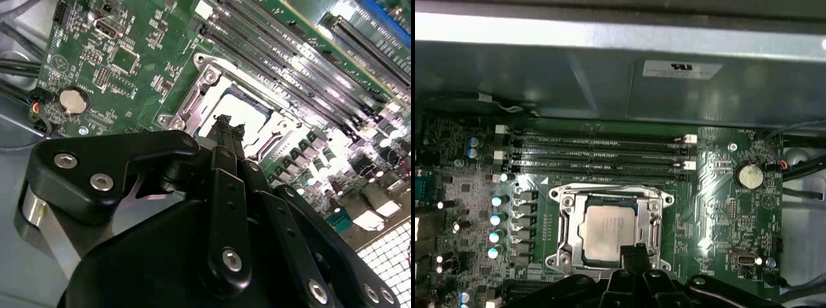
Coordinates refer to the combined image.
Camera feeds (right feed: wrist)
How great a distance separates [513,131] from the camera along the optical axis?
0.204 metres

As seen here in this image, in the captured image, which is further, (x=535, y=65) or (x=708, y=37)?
(x=535, y=65)

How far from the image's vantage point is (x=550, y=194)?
0.209 metres

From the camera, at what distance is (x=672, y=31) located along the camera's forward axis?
0.064 metres

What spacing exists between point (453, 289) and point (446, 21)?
22.0 centimetres

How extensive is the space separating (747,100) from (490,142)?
0.634 ft

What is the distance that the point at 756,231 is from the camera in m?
0.211

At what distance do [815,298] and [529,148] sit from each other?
0.279m

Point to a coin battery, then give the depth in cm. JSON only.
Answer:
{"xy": [749, 174], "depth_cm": 20.7}

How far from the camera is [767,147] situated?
0.213 metres

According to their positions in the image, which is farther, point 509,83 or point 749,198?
point 749,198

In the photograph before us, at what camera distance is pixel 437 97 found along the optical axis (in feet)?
0.502

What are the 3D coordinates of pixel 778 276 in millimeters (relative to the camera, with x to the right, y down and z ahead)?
(127, 96, 202)

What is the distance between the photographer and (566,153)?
0.211 meters

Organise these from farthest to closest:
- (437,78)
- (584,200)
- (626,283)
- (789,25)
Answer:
(584,200), (437,78), (626,283), (789,25)

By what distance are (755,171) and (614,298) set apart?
0.168m

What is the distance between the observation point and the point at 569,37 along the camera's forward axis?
6.4 centimetres

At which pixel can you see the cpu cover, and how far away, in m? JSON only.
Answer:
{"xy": [566, 225], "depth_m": 0.204}

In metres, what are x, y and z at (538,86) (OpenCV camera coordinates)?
(-0.045, -0.039, 0.142)
